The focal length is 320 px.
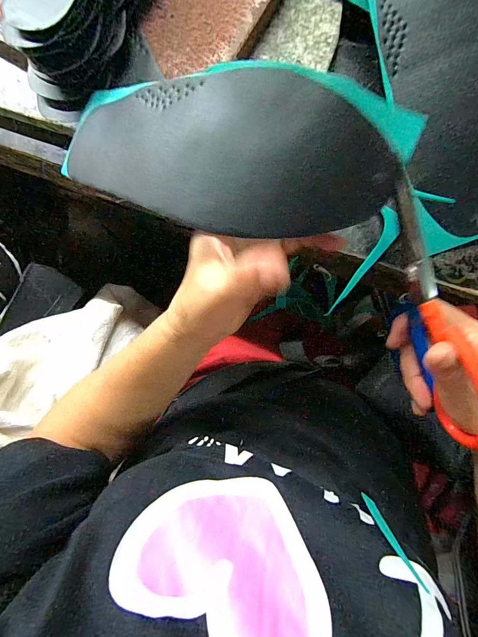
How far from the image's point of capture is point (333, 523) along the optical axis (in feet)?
0.712

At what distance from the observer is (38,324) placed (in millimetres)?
431

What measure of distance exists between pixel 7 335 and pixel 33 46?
11.84 inches

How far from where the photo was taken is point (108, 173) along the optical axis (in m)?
0.232

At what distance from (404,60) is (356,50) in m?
0.065

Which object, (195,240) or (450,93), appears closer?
(195,240)

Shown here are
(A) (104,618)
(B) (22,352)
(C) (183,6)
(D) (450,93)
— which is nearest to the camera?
(A) (104,618)

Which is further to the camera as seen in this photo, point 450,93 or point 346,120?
point 450,93

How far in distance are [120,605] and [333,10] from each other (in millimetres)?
457

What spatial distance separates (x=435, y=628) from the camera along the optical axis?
6.91 inches

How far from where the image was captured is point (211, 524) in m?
0.199

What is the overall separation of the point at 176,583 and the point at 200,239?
0.190m

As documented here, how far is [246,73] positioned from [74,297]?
0.419 metres

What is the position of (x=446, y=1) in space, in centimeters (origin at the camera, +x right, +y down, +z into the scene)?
(15.9, -24.4, 24.9)

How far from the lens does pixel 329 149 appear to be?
0.604 ft

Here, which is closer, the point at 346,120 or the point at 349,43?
the point at 346,120

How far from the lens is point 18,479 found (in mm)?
225

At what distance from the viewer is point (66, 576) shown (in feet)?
0.535

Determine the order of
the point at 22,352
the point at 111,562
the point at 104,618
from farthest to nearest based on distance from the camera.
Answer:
the point at 22,352 > the point at 111,562 > the point at 104,618

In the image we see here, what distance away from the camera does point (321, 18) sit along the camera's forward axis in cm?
29.1

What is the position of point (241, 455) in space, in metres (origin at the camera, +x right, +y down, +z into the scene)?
(0.002, 0.112, 0.264)

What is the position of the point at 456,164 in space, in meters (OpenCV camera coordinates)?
(0.180, -0.128, 0.268)

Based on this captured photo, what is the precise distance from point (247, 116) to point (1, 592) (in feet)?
0.899
